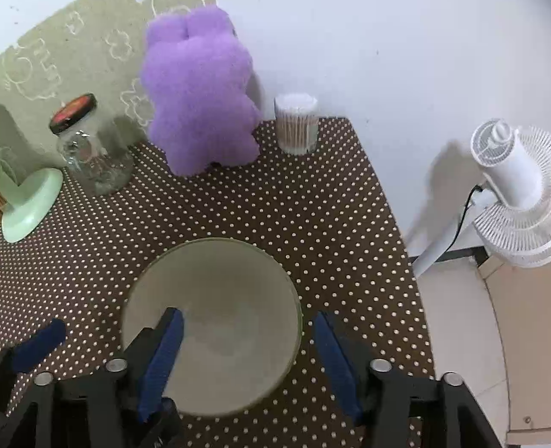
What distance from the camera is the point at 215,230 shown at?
0.273m

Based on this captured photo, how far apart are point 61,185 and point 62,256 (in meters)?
0.169

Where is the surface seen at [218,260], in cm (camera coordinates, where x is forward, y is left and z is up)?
(18.8, 4.2, -2.6)

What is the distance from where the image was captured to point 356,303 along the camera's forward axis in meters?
0.223

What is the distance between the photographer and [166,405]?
8.1 cm

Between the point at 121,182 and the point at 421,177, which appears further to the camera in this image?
the point at 421,177

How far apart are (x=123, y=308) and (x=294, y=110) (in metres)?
0.287

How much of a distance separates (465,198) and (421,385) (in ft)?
2.512

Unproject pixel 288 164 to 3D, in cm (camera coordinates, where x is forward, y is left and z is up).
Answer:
(33.0, -1.8, 7.5)

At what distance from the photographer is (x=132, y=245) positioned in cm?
26.8

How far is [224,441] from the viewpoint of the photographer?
0.155 meters

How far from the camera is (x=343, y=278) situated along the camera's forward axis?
238mm

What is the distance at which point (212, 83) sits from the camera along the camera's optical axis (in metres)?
0.252

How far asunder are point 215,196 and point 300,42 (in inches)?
9.67

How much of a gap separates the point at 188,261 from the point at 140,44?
0.310 meters

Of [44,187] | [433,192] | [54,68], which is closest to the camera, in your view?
[54,68]

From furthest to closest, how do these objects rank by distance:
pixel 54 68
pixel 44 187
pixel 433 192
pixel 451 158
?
1. pixel 433 192
2. pixel 451 158
3. pixel 44 187
4. pixel 54 68

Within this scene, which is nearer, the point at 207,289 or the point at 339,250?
the point at 207,289

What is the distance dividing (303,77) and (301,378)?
0.380 metres

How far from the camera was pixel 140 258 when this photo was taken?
25.7 centimetres

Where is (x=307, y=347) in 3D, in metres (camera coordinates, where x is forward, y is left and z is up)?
(0.202, -0.028, -0.102)

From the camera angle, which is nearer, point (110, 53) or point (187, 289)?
point (187, 289)

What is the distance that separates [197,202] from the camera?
29.9 cm
